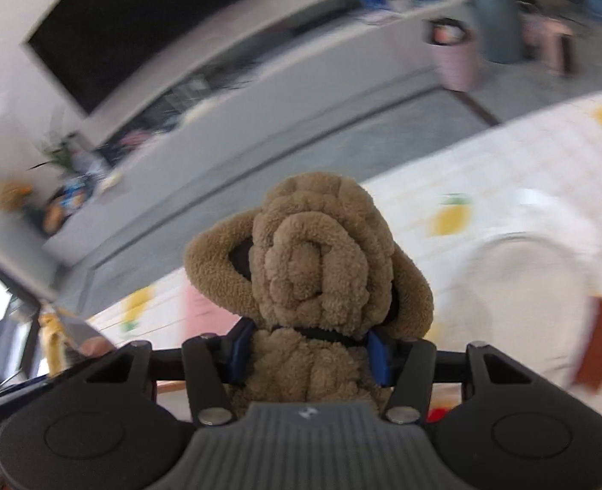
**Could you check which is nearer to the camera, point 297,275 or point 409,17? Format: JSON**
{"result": "point 297,275"}

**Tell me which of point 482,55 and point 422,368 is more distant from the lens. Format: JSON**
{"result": "point 482,55"}

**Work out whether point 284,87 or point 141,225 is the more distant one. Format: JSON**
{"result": "point 141,225"}

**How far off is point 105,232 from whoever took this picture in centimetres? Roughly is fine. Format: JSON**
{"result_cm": 186}

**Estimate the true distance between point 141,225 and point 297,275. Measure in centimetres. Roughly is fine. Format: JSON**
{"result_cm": 190}

